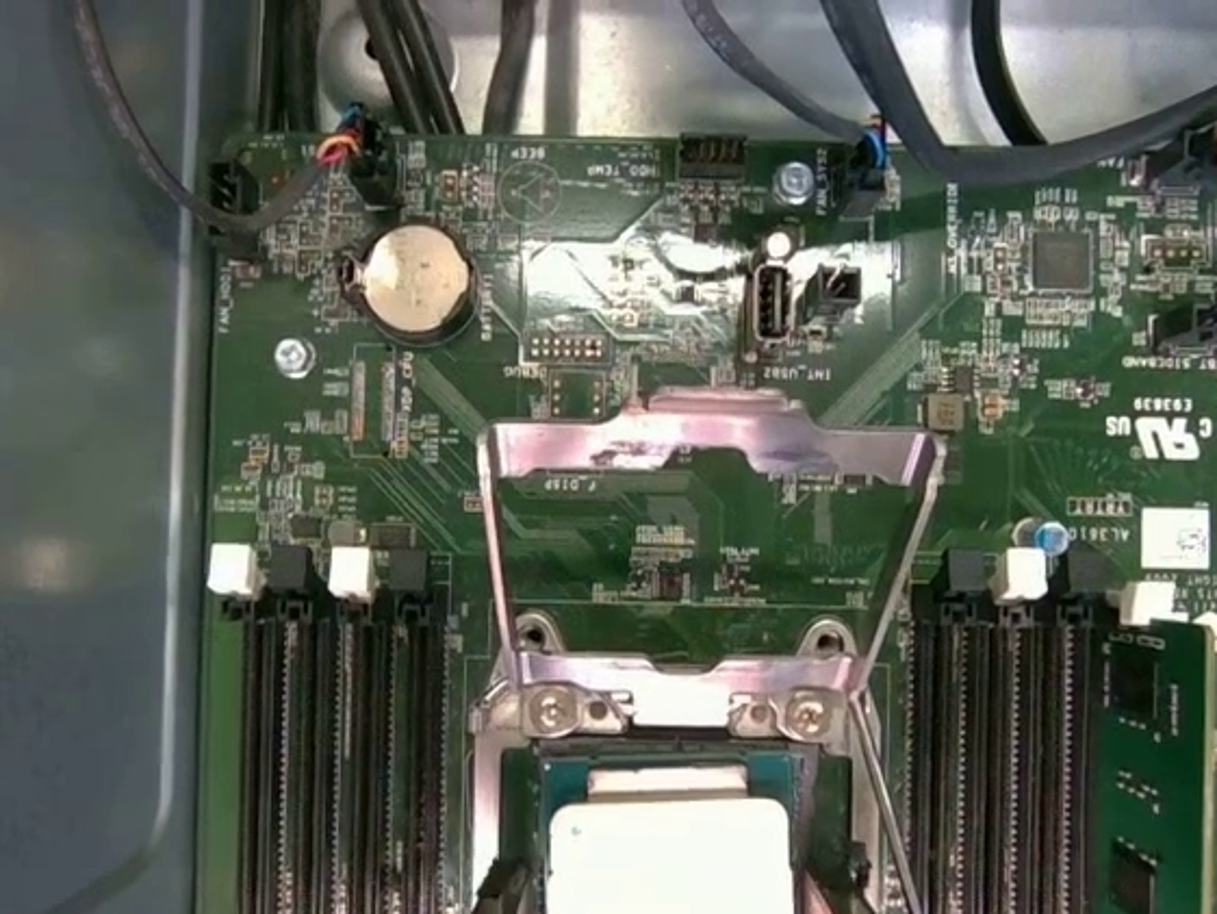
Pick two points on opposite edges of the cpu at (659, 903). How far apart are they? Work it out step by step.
Actual size ≈ 4.3 cm
Opposite edges: (545, 903), (795, 903)
Size in the image = 795 − 545 = 250 px
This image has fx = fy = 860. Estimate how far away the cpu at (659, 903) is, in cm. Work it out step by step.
Depth = focal length × actual size ÷ size in the image = 860 × 4.3 ÷ 250 = 14.8 cm
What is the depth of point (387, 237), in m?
0.16
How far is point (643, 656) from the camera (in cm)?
16.2
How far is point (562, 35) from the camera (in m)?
0.18
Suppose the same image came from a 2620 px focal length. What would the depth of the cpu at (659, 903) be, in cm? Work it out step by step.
Depth = focal length × actual size ÷ size in the image = 2620 × 4.3 ÷ 250 = 45.1 cm
